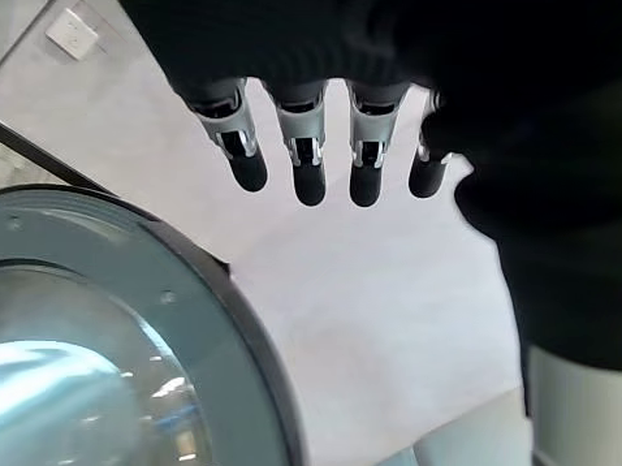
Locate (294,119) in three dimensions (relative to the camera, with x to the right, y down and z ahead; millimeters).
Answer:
(-5, -38, 140)

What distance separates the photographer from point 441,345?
84.6 cm

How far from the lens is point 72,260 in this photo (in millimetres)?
285

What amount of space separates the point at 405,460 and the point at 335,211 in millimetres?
950

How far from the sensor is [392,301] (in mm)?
964

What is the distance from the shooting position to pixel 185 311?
26.2 centimetres

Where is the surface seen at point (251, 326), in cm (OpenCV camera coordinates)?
(-3.8, 6.1, 26.7)

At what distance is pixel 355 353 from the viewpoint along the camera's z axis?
936mm

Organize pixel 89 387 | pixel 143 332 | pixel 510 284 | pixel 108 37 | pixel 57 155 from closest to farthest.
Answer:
pixel 510 284 < pixel 143 332 < pixel 89 387 < pixel 108 37 < pixel 57 155

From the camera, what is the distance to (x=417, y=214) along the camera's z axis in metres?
1.065

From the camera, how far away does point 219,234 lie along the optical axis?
1.441 m

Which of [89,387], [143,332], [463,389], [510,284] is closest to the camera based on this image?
[510,284]

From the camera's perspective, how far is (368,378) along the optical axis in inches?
34.99

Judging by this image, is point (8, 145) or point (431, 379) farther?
point (8, 145)

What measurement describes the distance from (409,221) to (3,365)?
0.892m

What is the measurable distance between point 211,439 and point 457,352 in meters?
0.680

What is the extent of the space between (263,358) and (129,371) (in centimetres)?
10.3

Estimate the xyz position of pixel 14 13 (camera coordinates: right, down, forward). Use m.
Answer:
(-0.620, -0.461, 0.942)

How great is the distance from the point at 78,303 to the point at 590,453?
31.0cm

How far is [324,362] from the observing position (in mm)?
967

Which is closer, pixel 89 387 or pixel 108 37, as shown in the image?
pixel 89 387

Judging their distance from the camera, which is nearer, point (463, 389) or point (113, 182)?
point (463, 389)

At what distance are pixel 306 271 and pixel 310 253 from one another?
59 mm
